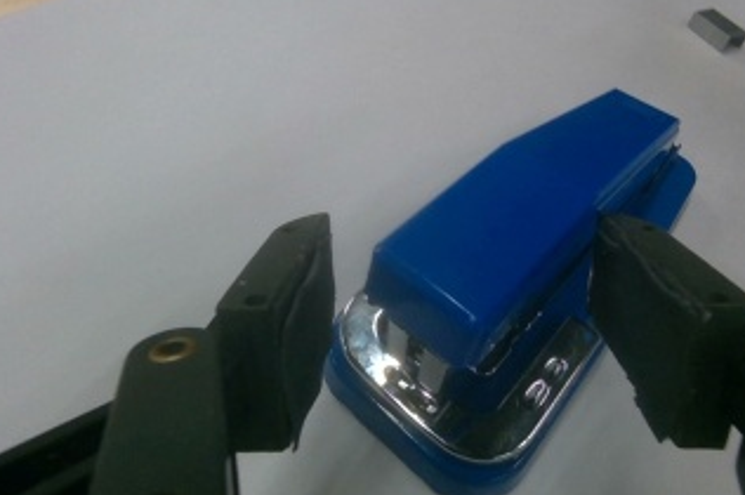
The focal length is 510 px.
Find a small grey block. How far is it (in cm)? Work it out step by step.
Location: (715, 29)
Endpoints: (694, 14), (740, 47)
Apparent span = sqrt((740 - 694)**2 + (47 - 14)**2) = 57 px
Real span ~ 2.6 cm
Distance from the camera = focal length * real span / apparent span = 510 * 2.6 / 57 = 23.3 cm
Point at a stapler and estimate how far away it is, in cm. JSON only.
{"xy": [470, 342], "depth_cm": 8.4}
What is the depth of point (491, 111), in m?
0.201
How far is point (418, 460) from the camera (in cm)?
11.4
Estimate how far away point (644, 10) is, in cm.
25.9
